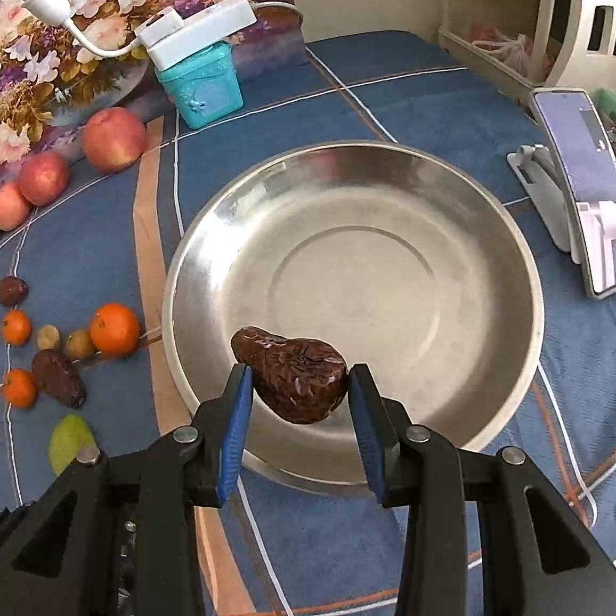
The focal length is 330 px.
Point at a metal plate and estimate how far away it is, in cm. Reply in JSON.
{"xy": [373, 249], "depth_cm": 21.9}
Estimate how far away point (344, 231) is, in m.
0.229
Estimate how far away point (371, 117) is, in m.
0.283
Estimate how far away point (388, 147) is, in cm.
21.8
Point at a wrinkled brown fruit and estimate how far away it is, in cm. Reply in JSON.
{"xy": [299, 376], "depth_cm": 11.2}
